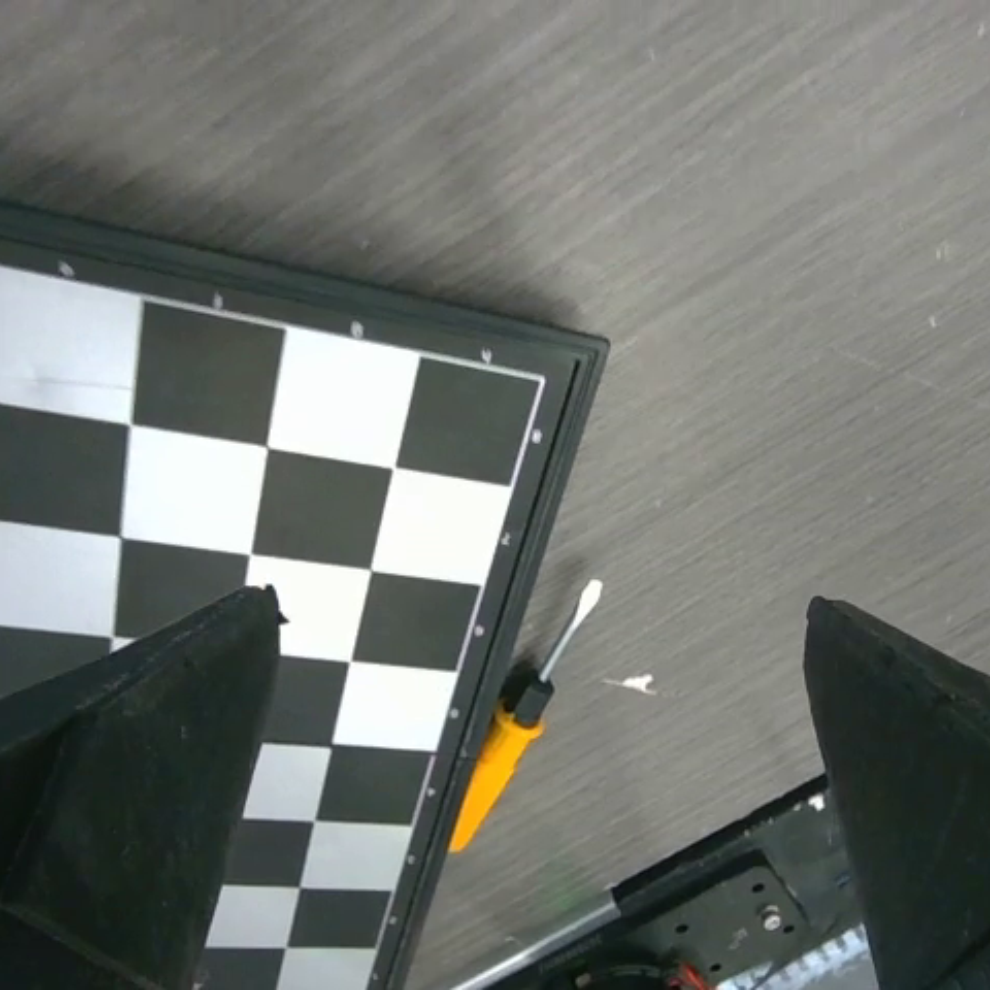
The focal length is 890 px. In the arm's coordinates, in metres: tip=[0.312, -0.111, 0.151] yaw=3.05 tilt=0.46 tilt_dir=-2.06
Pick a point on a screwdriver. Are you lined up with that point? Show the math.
Screwdriver: at (514, 727)
Where the gripper would land: (467, 386)
Offset right in the picture ≈ 0.013 m
Offset up in the picture ≈ -0.132 m
Picture right, in the arm's axes = (cos(yaw), sin(yaw)) = (cos(3.05), sin(3.05)) = (-0.996, 0.091)
Picture up, in the arm's axes = (-sin(yaw), cos(yaw)) = (-0.091, -0.996)
Move = offset right × picture right + offset up × picture up = 0.013 × (-0.996, 0.091) + (-0.132) × (-0.091, -0.996) = (-0.001, 0.133) m
Target = tip + move = (0.312, -0.111) + (-0.001, 0.133) = (0.311, 0.022) m
Distance to move = √((-0.001)² + 0.133²) = 0.133 m
Lined up (within 0.02 m)? 0.133 ≥ 0.02, so no
